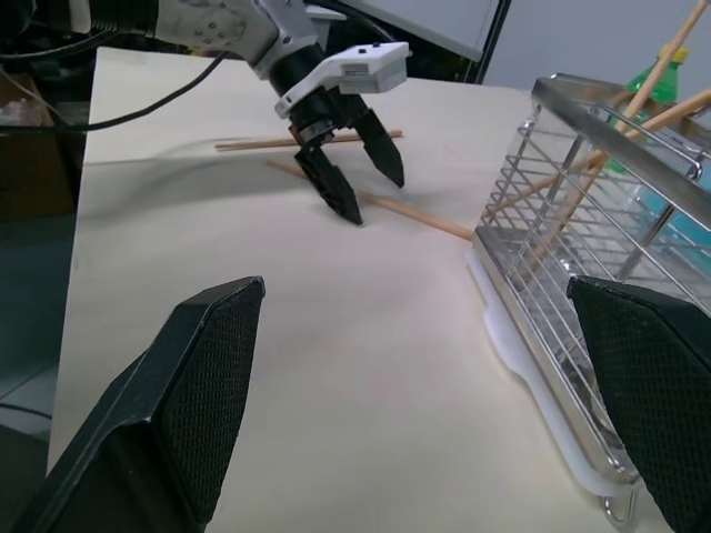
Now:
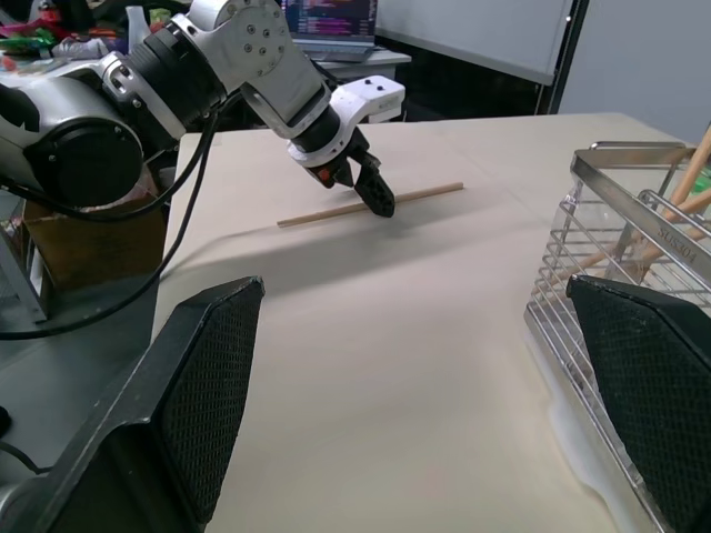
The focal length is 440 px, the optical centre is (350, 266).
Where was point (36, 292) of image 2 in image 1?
out of view
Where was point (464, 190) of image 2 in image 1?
[403, 138]
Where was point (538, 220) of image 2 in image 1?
[473, 172]
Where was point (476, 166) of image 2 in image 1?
[415, 120]
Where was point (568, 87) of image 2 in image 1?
[495, 65]
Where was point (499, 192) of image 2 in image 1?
[437, 145]
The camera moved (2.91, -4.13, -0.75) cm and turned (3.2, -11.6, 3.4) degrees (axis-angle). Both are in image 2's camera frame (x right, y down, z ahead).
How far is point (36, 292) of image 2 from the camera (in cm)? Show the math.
Match in image 1: out of view, so can't triangulate
Depth ≈ 123.6 cm
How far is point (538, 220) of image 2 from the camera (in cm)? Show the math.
Match in image 1: (473, 172)
Lens distortion: small
Corrected for the turn = (473, 172) rotated by (-3.2, 11.6, -3.4) degrees = (568, 181)
Shift in y = 181 - 220 = -39 px
Pixels from centre = 181 - 266 = -85 px
Depth = (focal length × move down - pixels from centre × move ahead) / shift = (440 × (-4.13) - (-85) × (-0.75)) / (-39) = (-1817.2 - 63.75) / (-39) = -1880.95 / (-39) = 48.2 cm
